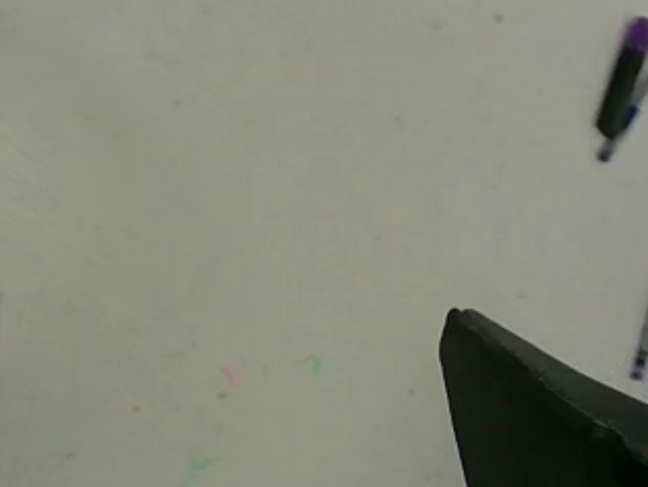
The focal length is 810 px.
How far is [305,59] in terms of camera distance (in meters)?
0.41

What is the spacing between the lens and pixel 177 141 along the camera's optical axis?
361mm

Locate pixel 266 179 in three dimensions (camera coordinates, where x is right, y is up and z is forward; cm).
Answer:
(-2.9, 3.2, 40.3)

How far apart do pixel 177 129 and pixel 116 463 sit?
0.15 metres

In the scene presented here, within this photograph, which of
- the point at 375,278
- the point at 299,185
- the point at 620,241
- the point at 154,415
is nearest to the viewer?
the point at 154,415

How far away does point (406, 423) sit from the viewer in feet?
1.70

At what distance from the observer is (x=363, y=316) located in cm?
47.3

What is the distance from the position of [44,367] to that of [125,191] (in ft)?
0.27

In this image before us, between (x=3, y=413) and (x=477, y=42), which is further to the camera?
(x=477, y=42)

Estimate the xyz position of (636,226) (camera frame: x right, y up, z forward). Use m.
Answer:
(0.276, 0.016, 0.738)

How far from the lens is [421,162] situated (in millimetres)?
496

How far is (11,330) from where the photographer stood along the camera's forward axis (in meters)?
0.31

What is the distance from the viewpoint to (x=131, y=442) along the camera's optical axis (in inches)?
14.31

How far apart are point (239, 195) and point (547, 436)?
29.9 centimetres

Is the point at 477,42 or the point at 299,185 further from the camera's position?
the point at 477,42

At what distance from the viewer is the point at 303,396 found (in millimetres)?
443

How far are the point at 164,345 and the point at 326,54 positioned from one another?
0.17 m

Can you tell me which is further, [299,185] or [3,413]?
[299,185]

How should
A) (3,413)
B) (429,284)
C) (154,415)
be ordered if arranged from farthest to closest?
1. (429,284)
2. (154,415)
3. (3,413)

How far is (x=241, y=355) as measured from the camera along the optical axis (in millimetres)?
406

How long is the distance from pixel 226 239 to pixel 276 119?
0.07 metres

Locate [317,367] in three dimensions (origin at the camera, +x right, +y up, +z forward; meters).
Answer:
(-0.004, -0.068, 0.449)

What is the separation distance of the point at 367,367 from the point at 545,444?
37.9cm
